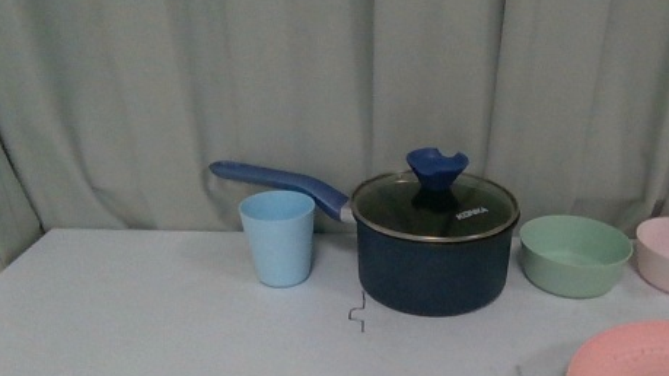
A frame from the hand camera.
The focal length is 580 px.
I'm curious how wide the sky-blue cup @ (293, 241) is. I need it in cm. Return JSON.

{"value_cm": 6.4}

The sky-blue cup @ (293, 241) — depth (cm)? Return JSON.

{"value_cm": 58.5}

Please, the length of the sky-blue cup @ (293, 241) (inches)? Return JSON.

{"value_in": 4.0}

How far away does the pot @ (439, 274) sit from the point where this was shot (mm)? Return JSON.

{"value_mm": 538}

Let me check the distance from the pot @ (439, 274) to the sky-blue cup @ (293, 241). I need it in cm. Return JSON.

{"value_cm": 15.4}

